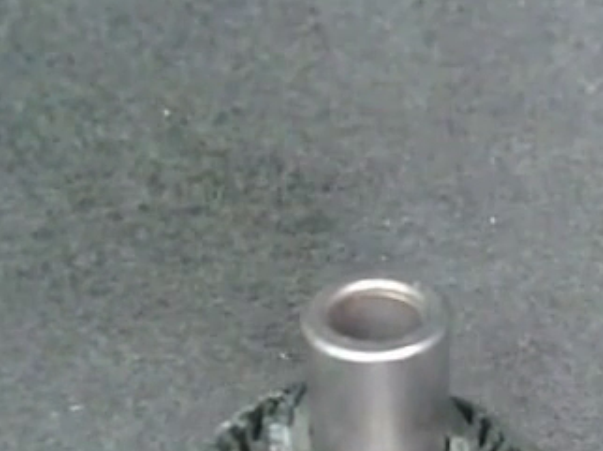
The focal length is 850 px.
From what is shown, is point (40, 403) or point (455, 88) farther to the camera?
point (40, 403)

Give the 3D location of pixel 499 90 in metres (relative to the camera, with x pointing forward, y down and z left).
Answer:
(0.125, -0.020, -0.029)

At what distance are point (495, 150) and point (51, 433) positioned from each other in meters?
0.094

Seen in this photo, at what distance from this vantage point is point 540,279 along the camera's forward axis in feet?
0.443

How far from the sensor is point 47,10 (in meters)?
0.129

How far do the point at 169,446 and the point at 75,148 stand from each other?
0.056 meters

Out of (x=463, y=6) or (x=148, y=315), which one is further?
(x=148, y=315)

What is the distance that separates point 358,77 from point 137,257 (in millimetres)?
47

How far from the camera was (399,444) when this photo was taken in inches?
4.24

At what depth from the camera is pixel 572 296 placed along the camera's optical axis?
0.444ft

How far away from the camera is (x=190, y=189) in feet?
0.450

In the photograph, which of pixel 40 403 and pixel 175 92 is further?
pixel 40 403

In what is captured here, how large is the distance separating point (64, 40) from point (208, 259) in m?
0.039

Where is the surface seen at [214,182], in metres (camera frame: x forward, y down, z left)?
(0.136, -0.007, 0.013)

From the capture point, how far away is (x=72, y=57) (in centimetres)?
13.2

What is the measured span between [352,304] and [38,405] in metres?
0.072

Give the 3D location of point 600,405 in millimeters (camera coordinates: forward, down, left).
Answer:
(142, 31, -52)

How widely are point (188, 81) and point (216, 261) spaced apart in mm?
29

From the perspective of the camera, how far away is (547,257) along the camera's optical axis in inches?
5.25

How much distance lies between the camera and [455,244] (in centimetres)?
13.4

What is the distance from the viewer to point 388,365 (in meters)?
0.102
